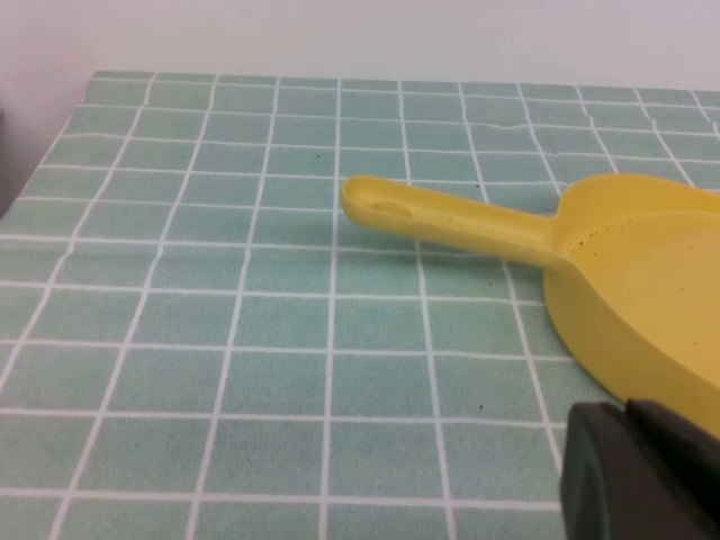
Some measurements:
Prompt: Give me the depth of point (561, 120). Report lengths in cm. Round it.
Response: 57 cm.

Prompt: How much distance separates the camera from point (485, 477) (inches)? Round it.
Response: 12 in.

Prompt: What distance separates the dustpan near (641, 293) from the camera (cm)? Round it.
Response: 39 cm.

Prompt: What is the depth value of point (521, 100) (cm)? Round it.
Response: 59 cm.

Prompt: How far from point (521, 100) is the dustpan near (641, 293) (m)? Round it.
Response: 0.26 m.

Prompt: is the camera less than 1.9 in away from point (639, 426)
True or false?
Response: False.

